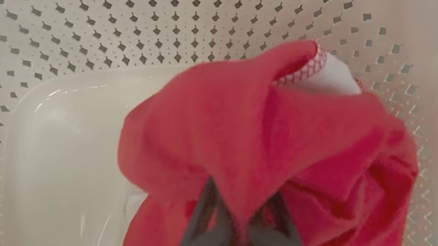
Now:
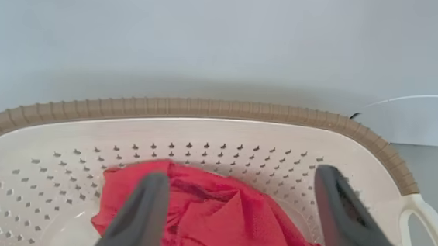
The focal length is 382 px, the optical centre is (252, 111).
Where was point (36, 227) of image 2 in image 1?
[2, 107]
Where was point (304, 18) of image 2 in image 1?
out of view
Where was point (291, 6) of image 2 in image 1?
out of view
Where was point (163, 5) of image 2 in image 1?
out of view
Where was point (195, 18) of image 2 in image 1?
out of view
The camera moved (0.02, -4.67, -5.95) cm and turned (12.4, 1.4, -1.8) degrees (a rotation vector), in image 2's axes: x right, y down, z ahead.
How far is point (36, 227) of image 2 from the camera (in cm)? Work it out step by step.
Same point in image 1: (2, 107)
Lens distortion: small
Without the rotation = (2, 107) rotated by (-12.4, -1.4, 1.8) degrees = (-18, 183)
Parallax in x = -18 - 36 = -54 px
Pixels from centre = -18 - 252 = -270 px
Depth = (focal length × move right - pixels from centre × move ahead) / parallax = (382 × 0.02 - (-270) × (-5.95)) / (-54) = (7.64 - 1606.5) / (-54) = -1598.86 / (-54) = 29.6 cm
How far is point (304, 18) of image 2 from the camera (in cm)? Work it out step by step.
Same point in image 1: out of view, so can't triangulate
Estimated depth ≈ 20.4 cm
